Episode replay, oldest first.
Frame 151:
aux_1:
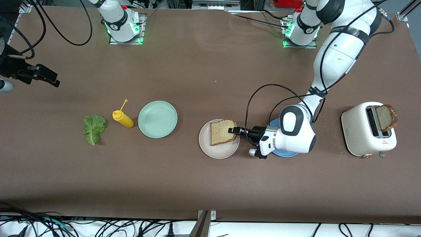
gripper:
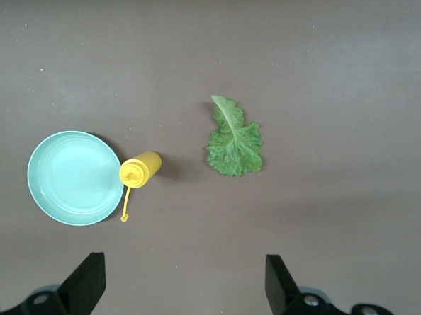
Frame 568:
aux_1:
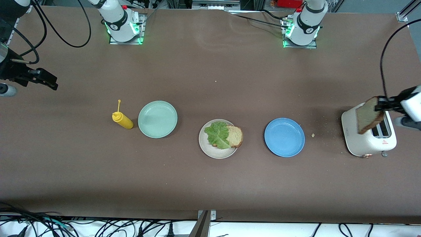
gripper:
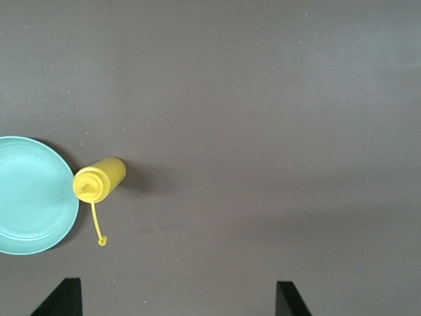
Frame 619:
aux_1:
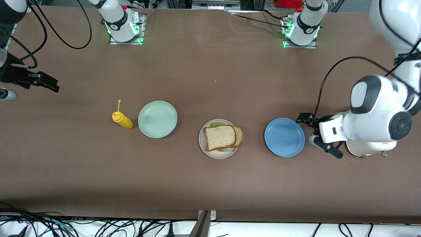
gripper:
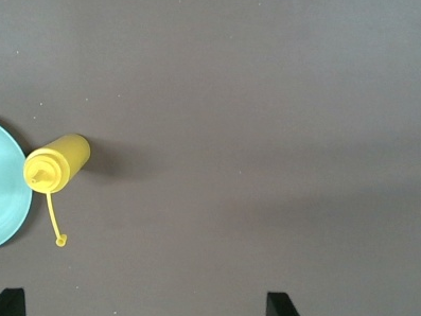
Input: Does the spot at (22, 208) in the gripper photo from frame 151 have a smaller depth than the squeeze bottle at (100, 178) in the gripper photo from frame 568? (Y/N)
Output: N
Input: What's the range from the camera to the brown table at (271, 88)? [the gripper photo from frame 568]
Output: 56.4 centimeters
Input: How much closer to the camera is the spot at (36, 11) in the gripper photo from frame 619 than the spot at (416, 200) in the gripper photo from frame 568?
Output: 10.6 centimeters
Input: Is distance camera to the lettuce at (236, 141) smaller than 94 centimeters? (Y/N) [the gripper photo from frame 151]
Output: Y
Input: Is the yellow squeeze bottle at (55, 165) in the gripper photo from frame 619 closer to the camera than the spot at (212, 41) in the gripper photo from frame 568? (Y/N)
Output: Y
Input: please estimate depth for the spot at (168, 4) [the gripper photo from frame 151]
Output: 52.8 centimeters
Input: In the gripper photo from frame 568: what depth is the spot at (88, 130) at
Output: 54.9 centimeters
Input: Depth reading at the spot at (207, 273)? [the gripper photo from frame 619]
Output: 59.8 centimeters
